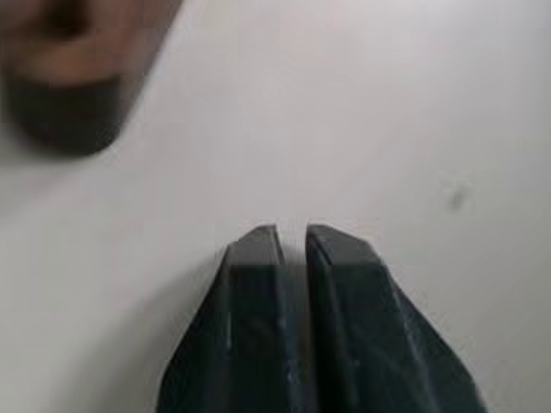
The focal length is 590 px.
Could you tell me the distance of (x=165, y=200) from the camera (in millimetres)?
102

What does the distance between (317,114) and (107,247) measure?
0.177ft

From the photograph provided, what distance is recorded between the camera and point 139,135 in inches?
4.25

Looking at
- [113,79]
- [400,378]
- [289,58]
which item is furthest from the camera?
[289,58]

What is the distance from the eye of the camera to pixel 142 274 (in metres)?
0.095

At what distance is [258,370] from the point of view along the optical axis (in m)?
0.064

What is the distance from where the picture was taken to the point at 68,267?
92 mm

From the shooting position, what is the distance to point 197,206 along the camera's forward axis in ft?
0.339

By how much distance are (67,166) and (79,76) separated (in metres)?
0.020

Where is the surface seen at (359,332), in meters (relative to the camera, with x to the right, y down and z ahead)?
(0.010, 0.015, 0.070)

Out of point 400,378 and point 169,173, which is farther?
point 169,173

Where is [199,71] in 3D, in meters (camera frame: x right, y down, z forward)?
(-0.016, -0.028, 0.121)

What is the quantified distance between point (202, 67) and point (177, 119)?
0.016 m

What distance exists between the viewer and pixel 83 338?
87 millimetres

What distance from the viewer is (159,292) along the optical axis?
0.307 ft

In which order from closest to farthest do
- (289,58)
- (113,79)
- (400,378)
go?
(400,378)
(113,79)
(289,58)

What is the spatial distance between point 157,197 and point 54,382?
1.39 inches

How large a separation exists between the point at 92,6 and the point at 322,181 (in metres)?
0.053

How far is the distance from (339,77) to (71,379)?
86 millimetres

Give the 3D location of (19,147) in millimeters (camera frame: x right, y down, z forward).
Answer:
(-44, -10, 98)

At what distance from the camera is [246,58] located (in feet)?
0.416

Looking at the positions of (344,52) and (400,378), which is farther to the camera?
(344,52)

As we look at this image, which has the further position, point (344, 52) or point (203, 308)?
point (344, 52)
